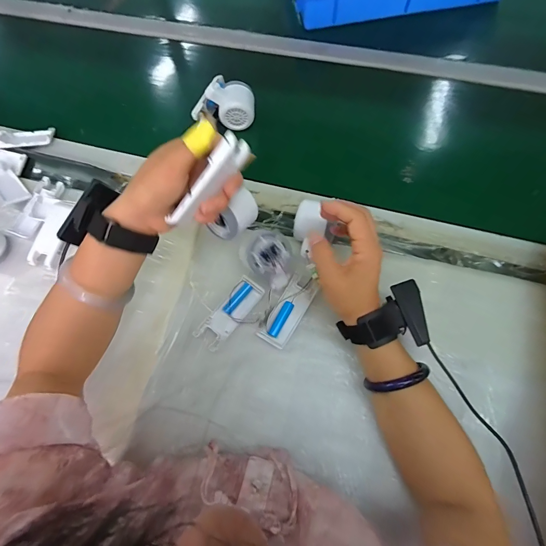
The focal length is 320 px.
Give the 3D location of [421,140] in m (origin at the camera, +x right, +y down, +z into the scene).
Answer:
(0.310, -0.276, 0.664)

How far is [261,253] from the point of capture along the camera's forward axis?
0.399 metres

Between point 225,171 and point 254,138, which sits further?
point 254,138

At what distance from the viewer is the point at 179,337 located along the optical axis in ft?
1.408

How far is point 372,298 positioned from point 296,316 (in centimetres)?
12.0

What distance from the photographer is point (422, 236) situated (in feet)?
1.488

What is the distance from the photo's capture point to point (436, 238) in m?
0.453

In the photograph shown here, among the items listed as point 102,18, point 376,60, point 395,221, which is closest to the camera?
point 395,221

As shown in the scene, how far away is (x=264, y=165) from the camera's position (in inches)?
32.47

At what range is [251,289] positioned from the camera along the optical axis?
0.436 metres

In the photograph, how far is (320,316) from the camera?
0.426 meters

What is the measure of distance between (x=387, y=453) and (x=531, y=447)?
5.71 inches

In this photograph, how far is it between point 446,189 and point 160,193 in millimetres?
565

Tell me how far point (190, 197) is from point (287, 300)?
191mm

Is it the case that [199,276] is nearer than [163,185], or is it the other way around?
[163,185]

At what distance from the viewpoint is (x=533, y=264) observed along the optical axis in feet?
1.396

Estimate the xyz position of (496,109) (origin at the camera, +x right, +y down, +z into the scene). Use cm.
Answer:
(40.0, -29.2, 57.2)

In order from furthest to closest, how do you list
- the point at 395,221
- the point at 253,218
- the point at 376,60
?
1. the point at 376,60
2. the point at 395,221
3. the point at 253,218

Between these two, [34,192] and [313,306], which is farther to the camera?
[34,192]

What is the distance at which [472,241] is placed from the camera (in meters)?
0.451

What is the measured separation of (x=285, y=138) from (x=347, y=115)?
154 millimetres

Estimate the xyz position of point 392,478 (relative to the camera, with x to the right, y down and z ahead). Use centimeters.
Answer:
(12.7, 21.8, 33.9)

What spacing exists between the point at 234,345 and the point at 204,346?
3.9cm
